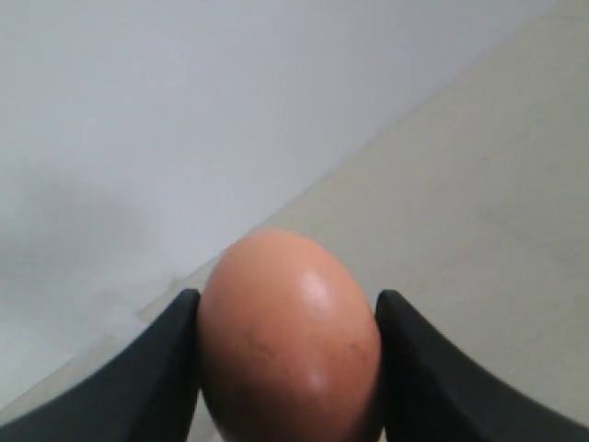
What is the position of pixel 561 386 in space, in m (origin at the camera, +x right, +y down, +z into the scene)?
(0.153, 0.104, 0.260)

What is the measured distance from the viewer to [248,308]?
3.65 inches

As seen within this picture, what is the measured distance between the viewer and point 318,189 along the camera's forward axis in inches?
22.72

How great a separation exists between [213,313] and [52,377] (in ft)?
2.110

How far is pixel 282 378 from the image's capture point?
87 millimetres

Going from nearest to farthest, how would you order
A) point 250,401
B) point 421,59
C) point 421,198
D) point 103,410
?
point 103,410, point 250,401, point 421,198, point 421,59

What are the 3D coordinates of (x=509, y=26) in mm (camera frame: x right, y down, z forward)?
(264, -215, 559)

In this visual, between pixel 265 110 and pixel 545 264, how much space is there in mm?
326

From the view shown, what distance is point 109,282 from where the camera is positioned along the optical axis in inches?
22.47

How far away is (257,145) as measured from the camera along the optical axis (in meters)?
0.538

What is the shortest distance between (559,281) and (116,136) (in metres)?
0.431

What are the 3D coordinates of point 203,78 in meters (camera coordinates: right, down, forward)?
(-0.096, -0.133, 0.488)

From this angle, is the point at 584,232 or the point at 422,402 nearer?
the point at 422,402

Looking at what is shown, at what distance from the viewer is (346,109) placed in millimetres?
547

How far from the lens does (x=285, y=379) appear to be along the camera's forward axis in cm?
8.6

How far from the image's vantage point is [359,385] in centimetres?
9.1

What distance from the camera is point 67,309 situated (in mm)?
575

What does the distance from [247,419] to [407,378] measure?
0.109 ft

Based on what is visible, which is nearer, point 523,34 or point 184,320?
point 184,320

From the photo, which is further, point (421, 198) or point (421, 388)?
point (421, 198)

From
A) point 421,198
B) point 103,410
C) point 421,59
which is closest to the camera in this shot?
point 103,410

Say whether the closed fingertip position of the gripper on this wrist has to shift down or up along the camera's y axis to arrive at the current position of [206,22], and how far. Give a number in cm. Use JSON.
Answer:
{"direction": "up", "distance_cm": 21.6}

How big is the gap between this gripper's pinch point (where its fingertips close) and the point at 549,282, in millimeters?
258

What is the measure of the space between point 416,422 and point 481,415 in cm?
2.5

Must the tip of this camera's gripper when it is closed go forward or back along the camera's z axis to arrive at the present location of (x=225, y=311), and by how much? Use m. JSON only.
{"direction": "back", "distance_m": 0.025}

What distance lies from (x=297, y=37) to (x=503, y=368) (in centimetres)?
37.5

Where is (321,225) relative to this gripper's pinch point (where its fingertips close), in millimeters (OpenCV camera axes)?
(33, -6, 394)
